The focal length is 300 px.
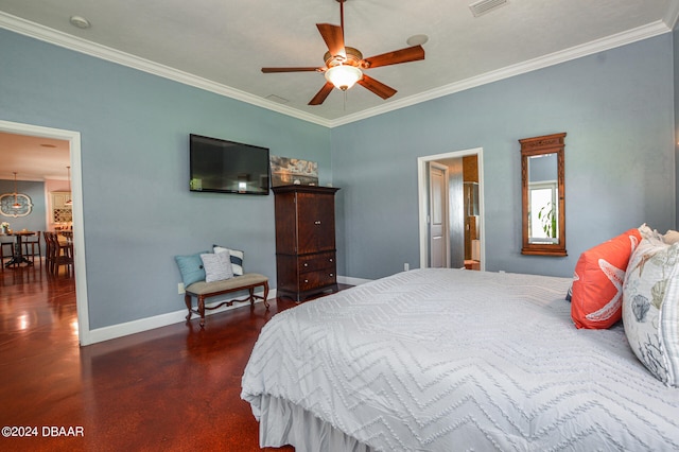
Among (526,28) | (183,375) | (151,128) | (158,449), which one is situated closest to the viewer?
(158,449)

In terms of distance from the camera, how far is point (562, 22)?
9.33 feet

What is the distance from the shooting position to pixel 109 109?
3148mm

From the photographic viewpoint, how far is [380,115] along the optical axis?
4957 mm

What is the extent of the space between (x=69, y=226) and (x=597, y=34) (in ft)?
45.1

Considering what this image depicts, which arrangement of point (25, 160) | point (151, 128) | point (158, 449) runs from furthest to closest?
point (25, 160)
point (151, 128)
point (158, 449)

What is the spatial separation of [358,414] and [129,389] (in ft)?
6.35

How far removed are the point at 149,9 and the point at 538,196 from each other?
171 inches

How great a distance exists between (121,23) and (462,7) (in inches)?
119

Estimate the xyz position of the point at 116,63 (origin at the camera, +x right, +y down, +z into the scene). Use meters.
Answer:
(-2.35, -1.71, 3.18)

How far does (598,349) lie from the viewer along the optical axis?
1.04m

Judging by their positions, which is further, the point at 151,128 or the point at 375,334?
the point at 151,128

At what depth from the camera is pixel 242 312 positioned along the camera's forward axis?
3.92 meters

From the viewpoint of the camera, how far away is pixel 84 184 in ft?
9.75

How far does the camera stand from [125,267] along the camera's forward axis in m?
3.23

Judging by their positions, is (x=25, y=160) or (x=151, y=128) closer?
(x=151, y=128)

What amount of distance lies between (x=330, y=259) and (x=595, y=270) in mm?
3775

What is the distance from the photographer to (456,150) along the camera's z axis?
4188 millimetres

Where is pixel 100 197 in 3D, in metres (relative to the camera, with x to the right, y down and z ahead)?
(-2.43, -0.29, 3.08)

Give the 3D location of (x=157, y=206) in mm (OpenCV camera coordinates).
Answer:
(-2086, -225, 3469)

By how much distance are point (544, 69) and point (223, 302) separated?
15.6 feet

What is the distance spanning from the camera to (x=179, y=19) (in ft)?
8.79

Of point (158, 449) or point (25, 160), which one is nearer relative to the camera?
point (158, 449)
